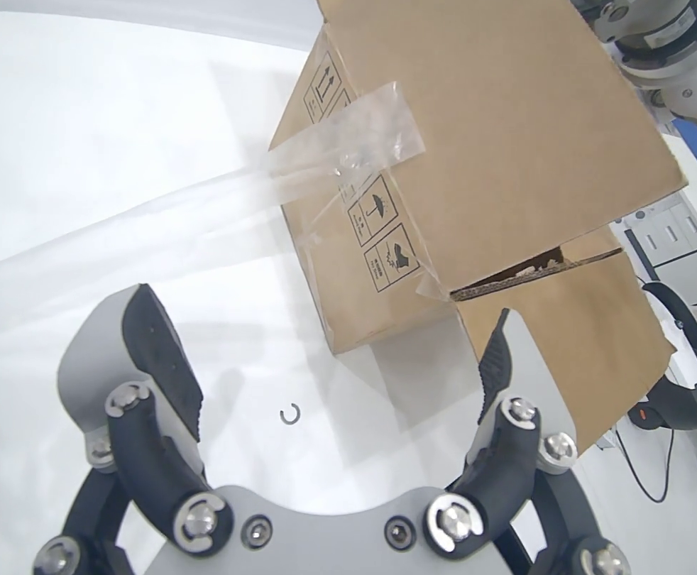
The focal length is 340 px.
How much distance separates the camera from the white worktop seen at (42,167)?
26.7 centimeters
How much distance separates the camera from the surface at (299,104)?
30.7 centimeters
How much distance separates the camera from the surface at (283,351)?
31.6 centimeters
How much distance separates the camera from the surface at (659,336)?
34.4 centimeters
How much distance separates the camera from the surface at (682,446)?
187.7 centimeters
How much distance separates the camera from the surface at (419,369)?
38.7 centimeters
